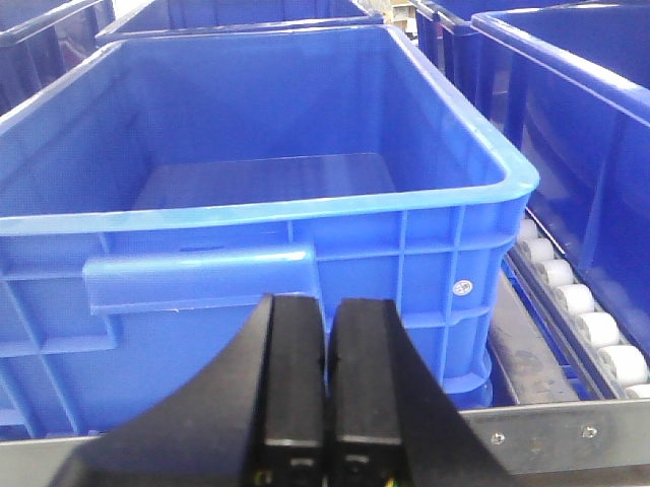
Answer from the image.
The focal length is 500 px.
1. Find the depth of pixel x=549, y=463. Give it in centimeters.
32.1 centimeters
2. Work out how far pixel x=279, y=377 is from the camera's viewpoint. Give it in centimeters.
9.2 centimeters
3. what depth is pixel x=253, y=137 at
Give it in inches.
25.2 inches
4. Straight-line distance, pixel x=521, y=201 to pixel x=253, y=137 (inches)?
17.9 inches
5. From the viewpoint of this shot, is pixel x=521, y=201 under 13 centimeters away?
no
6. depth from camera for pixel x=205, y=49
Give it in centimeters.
59.1 centimeters
